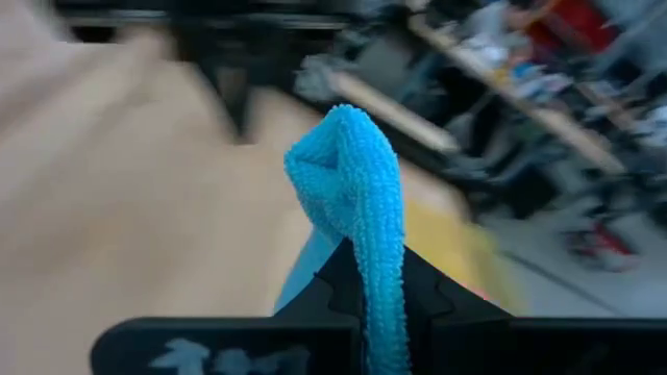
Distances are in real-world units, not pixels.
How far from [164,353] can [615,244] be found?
3821 mm

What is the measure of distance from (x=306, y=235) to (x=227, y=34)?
213 mm

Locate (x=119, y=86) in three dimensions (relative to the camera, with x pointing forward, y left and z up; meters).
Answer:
(0.347, 0.223, 0.106)

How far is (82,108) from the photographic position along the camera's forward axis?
308 millimetres

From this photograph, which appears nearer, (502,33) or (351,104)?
(351,104)

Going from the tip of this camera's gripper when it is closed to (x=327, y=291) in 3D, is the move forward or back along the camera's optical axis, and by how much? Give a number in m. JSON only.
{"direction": "back", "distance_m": 0.043}

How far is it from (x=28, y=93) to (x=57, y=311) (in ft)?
0.659

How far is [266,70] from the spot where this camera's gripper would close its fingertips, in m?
0.151

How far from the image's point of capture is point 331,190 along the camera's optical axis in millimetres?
102

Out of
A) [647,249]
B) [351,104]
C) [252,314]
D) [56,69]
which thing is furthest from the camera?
[647,249]

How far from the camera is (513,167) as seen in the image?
2.662 meters

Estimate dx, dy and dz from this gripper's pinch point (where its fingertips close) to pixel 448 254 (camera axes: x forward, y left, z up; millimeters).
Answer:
(360, -149, -74)

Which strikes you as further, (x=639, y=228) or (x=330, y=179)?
(x=639, y=228)

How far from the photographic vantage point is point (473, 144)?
8.931 ft

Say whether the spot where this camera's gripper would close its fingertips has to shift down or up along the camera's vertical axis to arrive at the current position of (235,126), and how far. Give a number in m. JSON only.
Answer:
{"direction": "up", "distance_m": 0.058}

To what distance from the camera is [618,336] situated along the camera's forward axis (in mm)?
34

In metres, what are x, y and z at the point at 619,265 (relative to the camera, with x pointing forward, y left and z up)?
(2.952, -2.526, -0.676)

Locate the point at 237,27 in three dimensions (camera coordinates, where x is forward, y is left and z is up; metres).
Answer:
(0.200, 0.058, 0.096)

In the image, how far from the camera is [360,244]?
82mm

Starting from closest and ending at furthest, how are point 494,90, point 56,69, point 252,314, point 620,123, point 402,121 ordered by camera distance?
point 252,314 < point 56,69 < point 402,121 < point 494,90 < point 620,123

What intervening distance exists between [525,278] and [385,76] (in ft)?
5.733

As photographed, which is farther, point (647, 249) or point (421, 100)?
point (647, 249)

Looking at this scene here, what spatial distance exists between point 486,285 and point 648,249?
4.545 meters

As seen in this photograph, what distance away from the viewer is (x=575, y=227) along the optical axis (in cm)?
310.6

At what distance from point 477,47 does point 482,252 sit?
76.12 inches

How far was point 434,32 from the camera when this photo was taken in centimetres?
186.7

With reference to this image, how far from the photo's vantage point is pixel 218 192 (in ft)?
1.085
